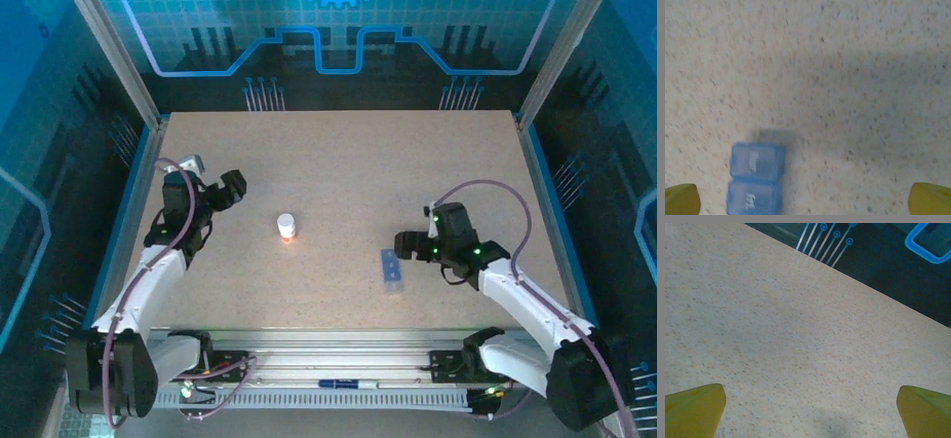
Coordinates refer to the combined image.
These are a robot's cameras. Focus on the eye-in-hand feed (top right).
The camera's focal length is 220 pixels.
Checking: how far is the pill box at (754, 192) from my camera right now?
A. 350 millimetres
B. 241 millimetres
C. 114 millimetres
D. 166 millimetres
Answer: D. 166 millimetres
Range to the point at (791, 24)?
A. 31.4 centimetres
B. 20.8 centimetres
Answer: B. 20.8 centimetres
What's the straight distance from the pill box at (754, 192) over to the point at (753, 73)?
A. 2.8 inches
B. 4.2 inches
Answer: B. 4.2 inches
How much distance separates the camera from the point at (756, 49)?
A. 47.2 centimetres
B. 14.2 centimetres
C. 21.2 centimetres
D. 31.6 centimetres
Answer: C. 21.2 centimetres
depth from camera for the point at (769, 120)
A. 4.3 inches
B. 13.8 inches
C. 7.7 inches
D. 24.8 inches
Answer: C. 7.7 inches
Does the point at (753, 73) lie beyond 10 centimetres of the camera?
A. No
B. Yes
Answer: B. Yes
